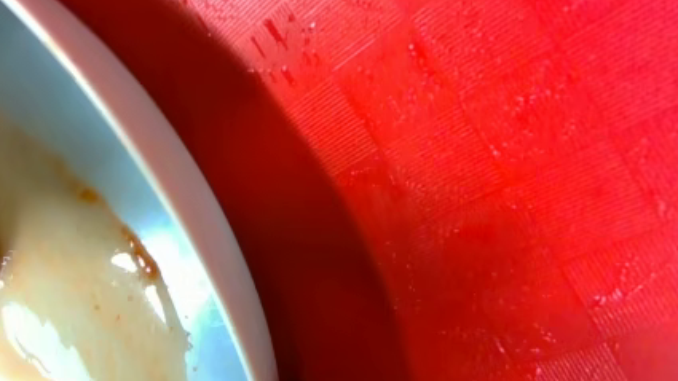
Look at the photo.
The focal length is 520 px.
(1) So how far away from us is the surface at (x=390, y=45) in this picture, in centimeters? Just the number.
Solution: 7.1
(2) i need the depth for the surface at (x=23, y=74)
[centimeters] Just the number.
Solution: 9.0
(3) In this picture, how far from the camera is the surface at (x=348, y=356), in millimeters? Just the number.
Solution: 90
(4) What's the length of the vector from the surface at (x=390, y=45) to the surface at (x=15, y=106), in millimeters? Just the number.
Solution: 73
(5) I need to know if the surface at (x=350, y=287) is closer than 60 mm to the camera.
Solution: no
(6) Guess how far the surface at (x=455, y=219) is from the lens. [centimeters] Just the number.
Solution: 7.6
